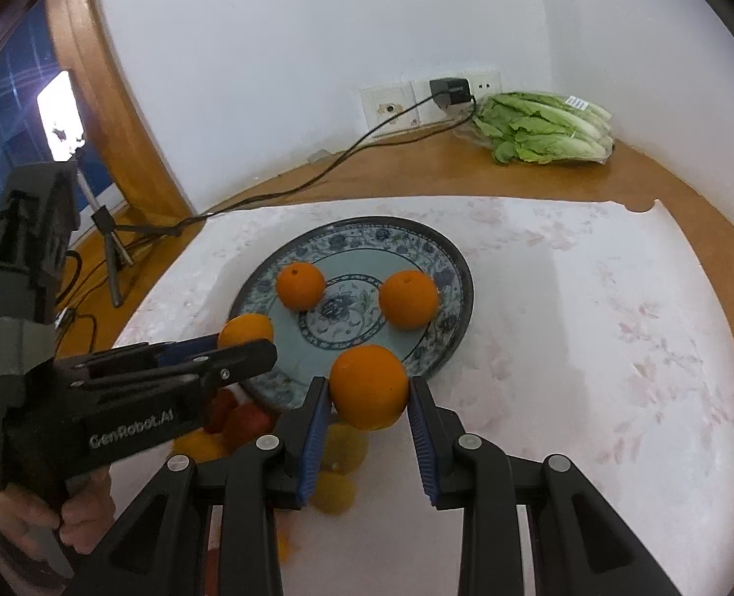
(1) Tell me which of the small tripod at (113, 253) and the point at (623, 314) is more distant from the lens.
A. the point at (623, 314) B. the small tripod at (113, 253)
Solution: B
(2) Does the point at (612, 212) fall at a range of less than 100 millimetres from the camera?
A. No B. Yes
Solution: A
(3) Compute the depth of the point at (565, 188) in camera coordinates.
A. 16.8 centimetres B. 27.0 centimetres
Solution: B
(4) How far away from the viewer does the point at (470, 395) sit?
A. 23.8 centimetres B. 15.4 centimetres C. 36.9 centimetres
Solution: B
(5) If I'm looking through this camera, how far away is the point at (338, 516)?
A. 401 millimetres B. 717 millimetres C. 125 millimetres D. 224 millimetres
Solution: C
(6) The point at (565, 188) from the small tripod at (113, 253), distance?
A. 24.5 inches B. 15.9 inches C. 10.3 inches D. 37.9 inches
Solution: A
